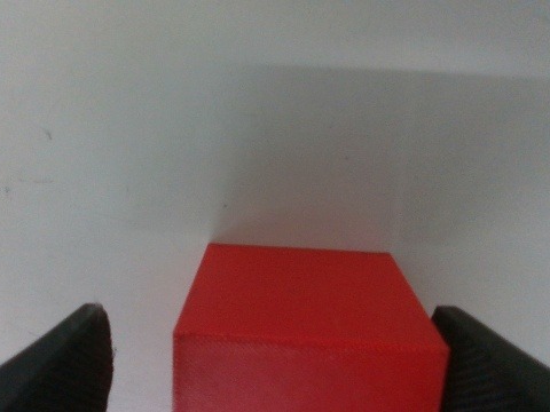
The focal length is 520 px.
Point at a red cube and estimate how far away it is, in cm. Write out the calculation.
Location: (307, 326)
Opposite edges: (175, 327), (434, 327)
Apparent size = 434 - 175 = 259 px
Physical size ≈ 5.2 cm
Depth = focal length · physical size / apparent size = 520 · 5.2 / 259 = 10.4 cm
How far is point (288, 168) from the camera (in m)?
0.140
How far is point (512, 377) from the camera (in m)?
0.086
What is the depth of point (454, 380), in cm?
10.3
